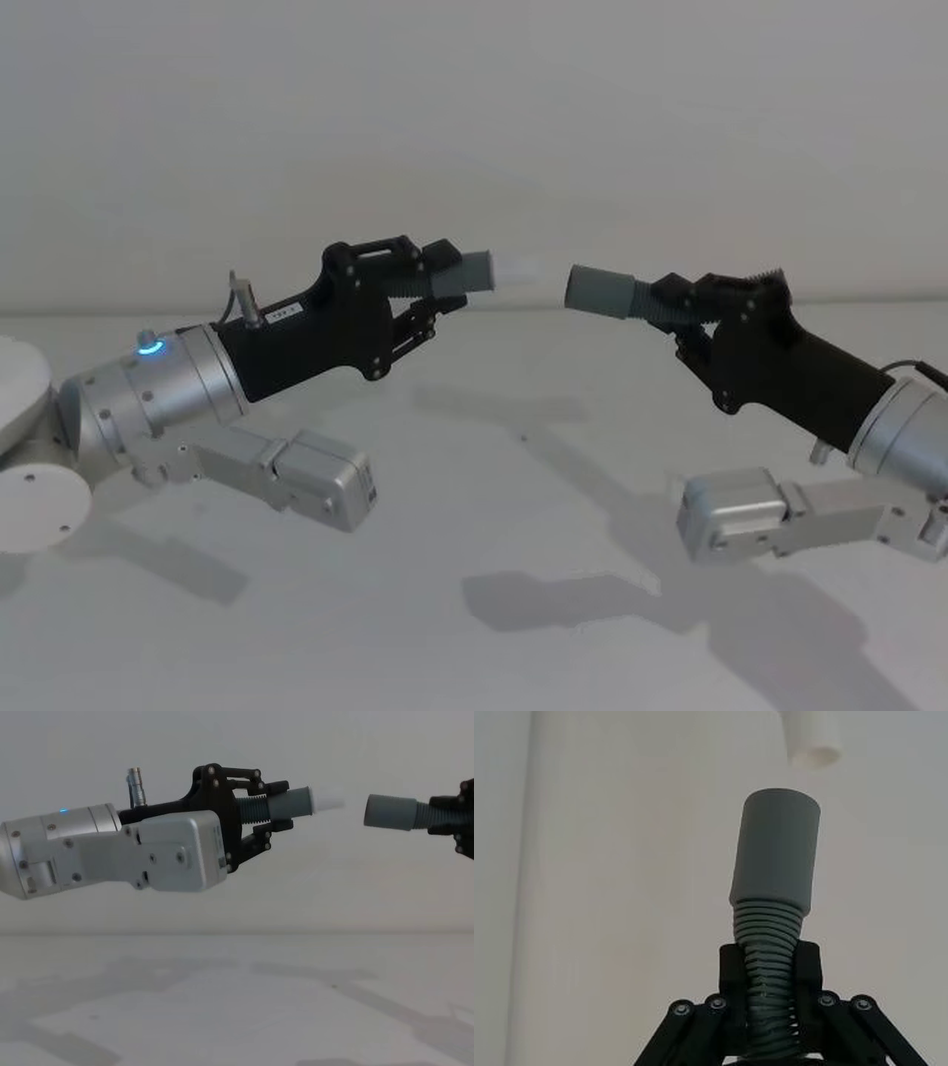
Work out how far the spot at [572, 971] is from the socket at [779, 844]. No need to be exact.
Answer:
35 cm
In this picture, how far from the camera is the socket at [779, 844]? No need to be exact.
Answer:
16 cm
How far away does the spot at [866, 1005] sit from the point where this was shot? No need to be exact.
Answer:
15 cm
